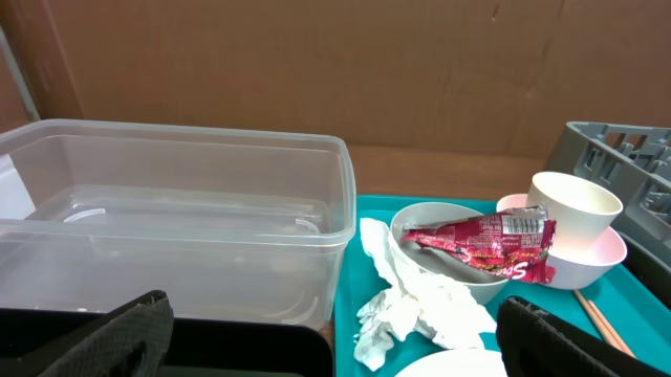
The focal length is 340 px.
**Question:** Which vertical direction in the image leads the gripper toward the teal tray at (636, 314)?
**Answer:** down

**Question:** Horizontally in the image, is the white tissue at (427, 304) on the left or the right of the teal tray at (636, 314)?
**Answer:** left

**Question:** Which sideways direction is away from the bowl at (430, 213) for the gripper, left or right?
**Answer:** left

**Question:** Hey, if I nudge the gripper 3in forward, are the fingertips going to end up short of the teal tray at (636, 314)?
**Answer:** yes

